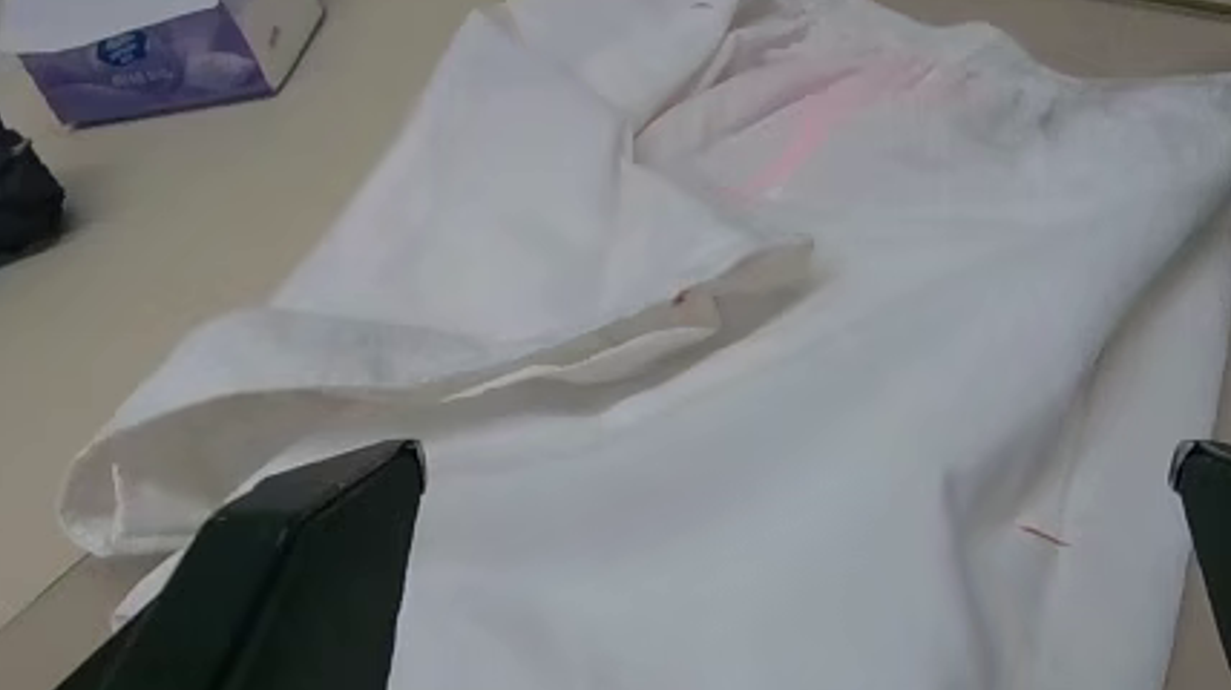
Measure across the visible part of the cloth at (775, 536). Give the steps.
Real size ≈ 27.1 cm
Opposite edges: (129, 398), (1173, 621)
Apparent size = sqrt((1173 - 129)^2 + (621 - 398)^2) = 1068 px
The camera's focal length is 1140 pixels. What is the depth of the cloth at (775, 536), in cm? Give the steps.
Depth = focal length * real size / apparent size = 1140 * 27.1 / 1068 = 28.9 cm
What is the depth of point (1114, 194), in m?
0.33
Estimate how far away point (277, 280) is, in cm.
42.2
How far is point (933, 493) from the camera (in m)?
0.26
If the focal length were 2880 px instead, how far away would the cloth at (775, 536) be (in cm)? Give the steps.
Depth = focal length * real size / apparent size = 2880 * 27.1 / 1068 = 73.1 cm
